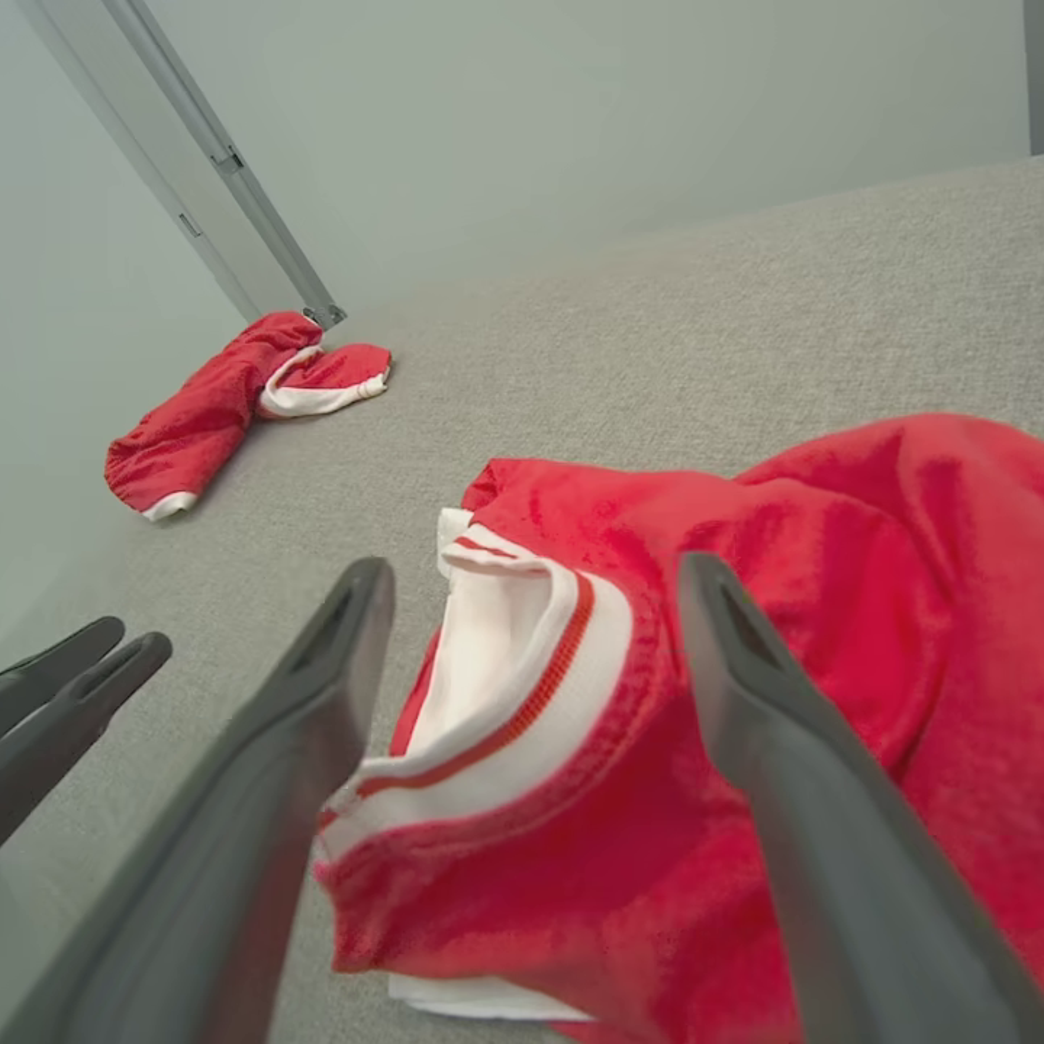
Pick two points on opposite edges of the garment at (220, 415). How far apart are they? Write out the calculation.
Real size ≈ 16.2 cm
Opposite edges: (107, 483), (326, 352)
Size in pixels = √((326 − 107)² + (483 − 352)²) = 255 px
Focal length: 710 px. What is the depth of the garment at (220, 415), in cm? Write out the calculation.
Depth = focal length × real size ÷ size in pixels = 710 × 16.2 ÷ 255 = 45.1 cm
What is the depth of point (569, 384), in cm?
32.4
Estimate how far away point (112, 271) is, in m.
0.94
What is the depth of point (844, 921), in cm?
6.0
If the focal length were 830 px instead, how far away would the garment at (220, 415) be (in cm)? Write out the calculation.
Depth = focal length × real size ÷ size in pixels = 830 × 16.2 ÷ 255 = 52.7 cm
